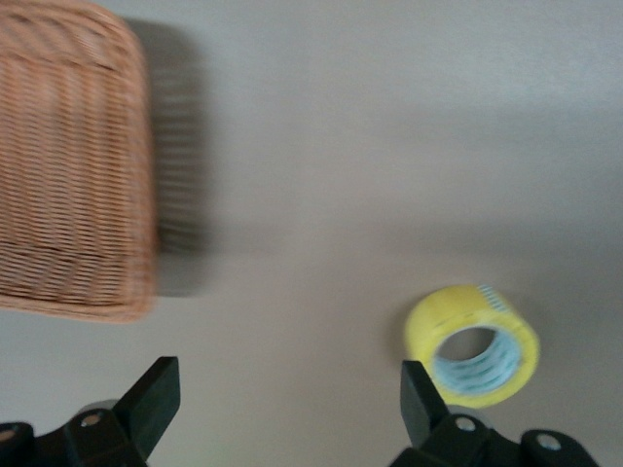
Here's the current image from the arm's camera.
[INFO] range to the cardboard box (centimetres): Not in the image.
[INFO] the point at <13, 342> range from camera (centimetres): 42.0
